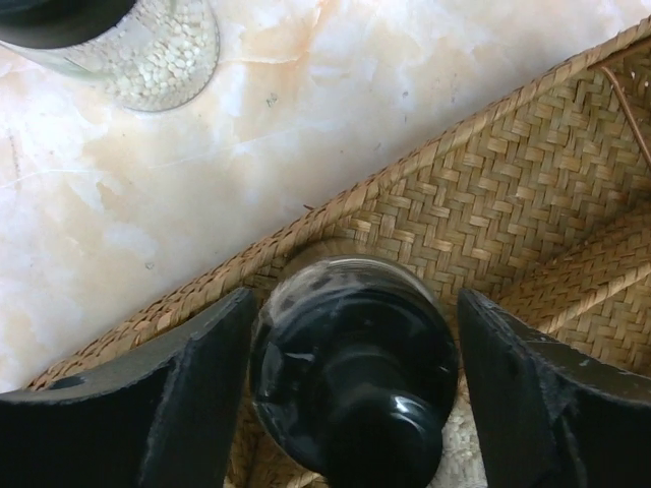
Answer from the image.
**If you want to line up with the woven tray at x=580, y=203, is it a left or a right move?
(A) right (B) left**
A

**how far forward must the claw go to be level with the woven tray
(A) 14.5 cm (B) 5.0 cm (C) 24.6 cm (D) 8.5 cm**
D

**Is the black-lidded jar at x=355, y=365 within a radius of 3.9 cm around the gripper fingertips?
(A) Yes (B) No**
B

